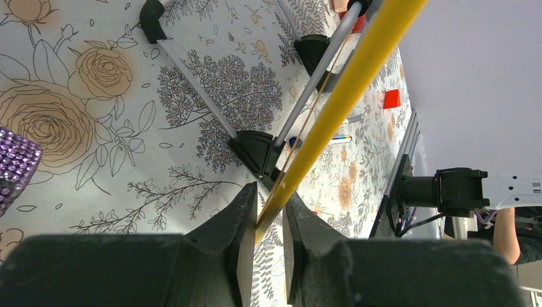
Relative to my gripper, is the glittery purple cylinder near (17, 169) on the left or the right?
Answer: left
The glittery purple cylinder near (17, 169) is how far from the camera? I need it in m. Digits only.
Answer: 0.090
